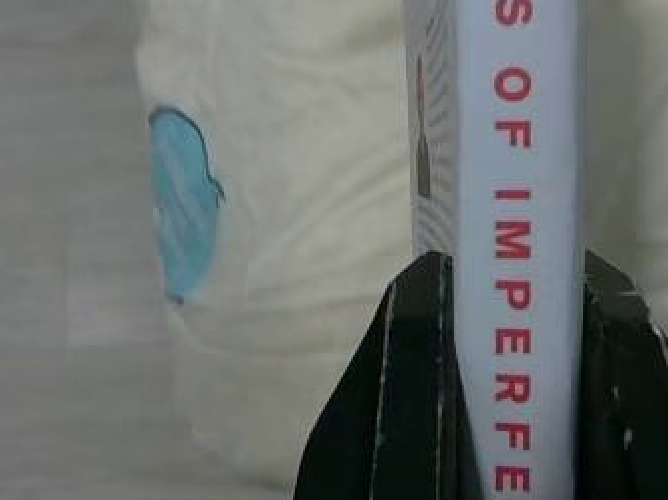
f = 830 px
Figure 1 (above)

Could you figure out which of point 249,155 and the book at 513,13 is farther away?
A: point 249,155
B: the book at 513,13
A
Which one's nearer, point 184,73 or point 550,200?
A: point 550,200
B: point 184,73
A
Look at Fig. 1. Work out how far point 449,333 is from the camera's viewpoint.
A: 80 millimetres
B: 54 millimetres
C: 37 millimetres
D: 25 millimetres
A
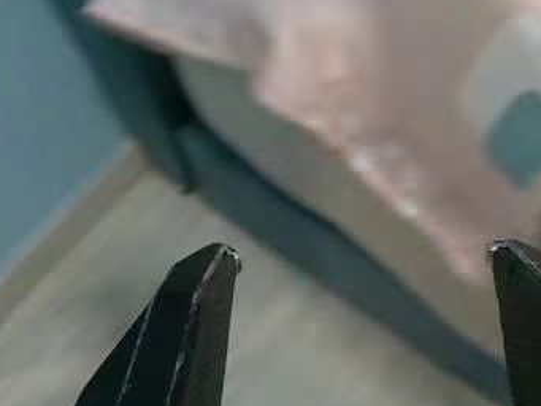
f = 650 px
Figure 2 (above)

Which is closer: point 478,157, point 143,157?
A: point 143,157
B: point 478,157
B
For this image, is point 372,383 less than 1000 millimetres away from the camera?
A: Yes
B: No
A
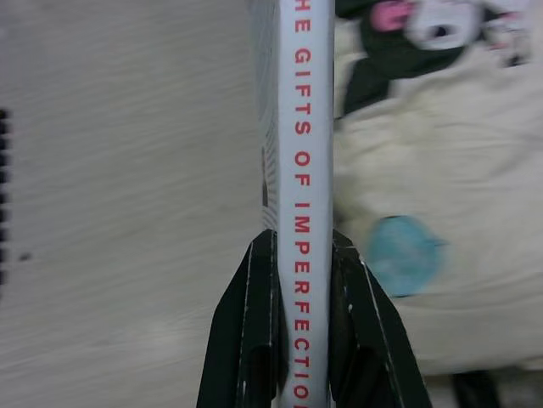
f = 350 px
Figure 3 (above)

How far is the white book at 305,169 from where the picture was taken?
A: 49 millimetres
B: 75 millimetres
B
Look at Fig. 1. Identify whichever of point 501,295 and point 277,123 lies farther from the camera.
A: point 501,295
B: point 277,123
B
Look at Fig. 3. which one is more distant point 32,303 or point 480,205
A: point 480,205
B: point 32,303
B
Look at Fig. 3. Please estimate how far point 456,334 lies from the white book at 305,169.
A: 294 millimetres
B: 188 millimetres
A
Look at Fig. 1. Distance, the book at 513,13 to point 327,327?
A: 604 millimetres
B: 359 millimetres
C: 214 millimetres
C
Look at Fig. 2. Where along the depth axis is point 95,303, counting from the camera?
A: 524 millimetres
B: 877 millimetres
B
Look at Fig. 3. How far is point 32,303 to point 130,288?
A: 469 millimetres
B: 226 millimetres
B
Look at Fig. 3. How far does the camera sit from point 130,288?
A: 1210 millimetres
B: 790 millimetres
B
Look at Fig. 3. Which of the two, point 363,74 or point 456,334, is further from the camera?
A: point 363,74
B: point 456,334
A
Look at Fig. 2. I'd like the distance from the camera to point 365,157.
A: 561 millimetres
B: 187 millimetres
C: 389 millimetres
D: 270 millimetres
C
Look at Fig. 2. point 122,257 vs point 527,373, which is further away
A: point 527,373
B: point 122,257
B
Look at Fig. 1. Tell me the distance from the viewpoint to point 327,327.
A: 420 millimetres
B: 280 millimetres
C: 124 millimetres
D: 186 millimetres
B
